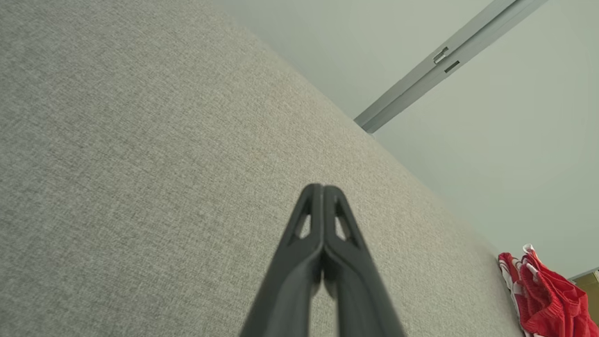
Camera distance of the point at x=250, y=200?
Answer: 0.250 meters.
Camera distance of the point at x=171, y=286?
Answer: 0.182 meters.
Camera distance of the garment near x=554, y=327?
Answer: 0.435 meters.
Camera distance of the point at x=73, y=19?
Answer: 0.234 meters.
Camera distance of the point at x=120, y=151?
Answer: 0.203 meters.
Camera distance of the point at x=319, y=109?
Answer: 0.424 meters.
